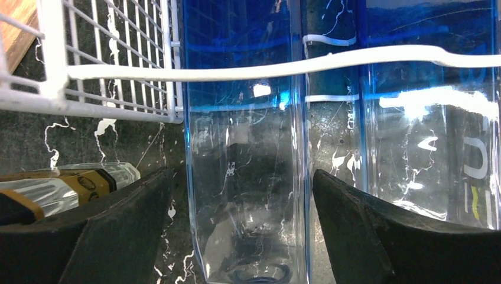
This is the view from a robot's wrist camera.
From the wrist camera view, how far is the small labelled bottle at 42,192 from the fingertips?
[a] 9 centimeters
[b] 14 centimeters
a

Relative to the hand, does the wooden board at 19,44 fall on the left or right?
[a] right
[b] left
b

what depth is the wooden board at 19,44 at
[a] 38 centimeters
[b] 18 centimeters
b

